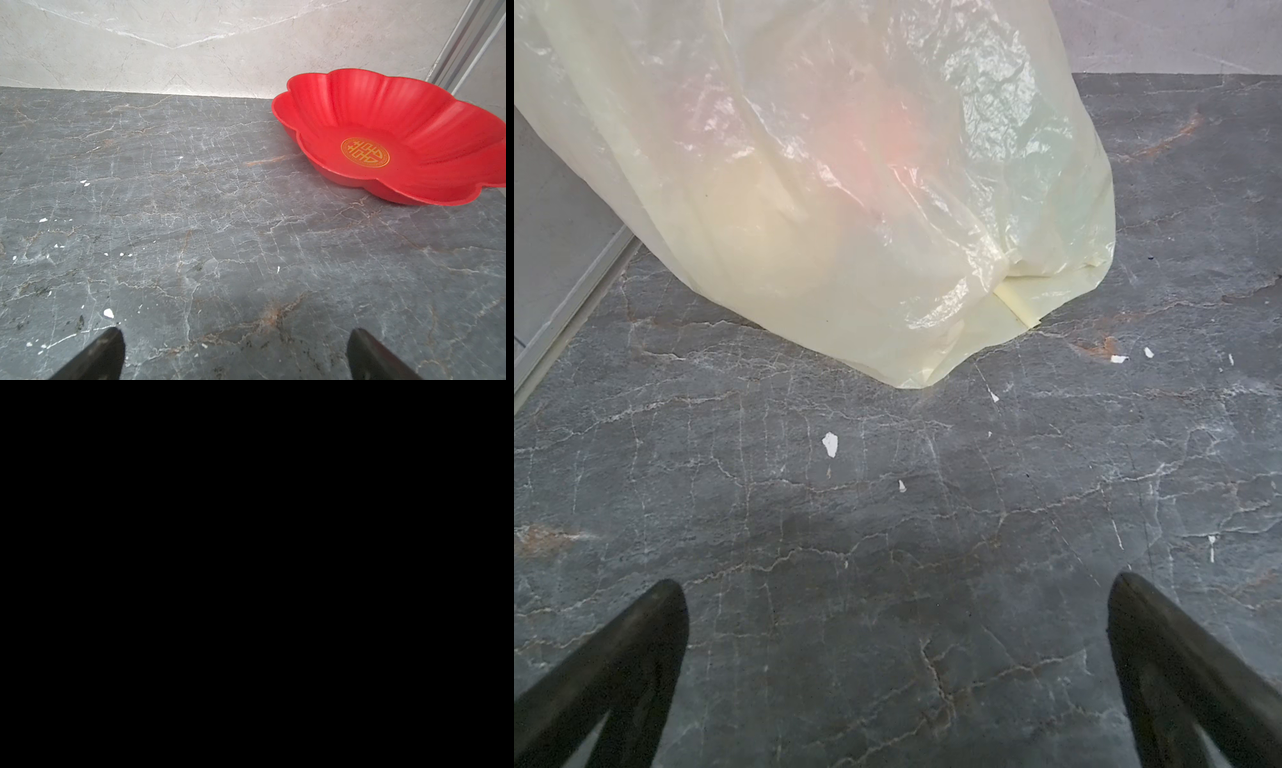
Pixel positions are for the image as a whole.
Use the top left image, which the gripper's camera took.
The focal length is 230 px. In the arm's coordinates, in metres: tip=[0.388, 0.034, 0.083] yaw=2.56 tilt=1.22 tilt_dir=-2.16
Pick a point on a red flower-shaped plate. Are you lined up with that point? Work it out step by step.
Red flower-shaped plate: pixel (386, 89)
Where the gripper would land, going straight down: (231, 374)
Error right in the image ≈ 0.220 m
Error up in the image ≈ 0.311 m
Image right, in the arm's axes = (cos(yaw), sin(yaw)) = (cos(2.56), sin(2.56)) = (-0.836, 0.549)
Image up, in the arm's axes = (-sin(yaw), cos(yaw)) = (-0.549, -0.836)
Move = error right · image right + error up · image up = 0.220 · (-0.836, 0.549) + 0.311 · (-0.549, -0.836) = (-0.355, -0.139) m
Target = tip + move = (0.388, 0.034) + (-0.355, -0.139) = (0.033, -0.105) m
Length of the move = √((-0.355)² + (-0.139)²) = 0.381 m
Lined up (within 0.02 m)? 0.381 ≥ 0.02, so no
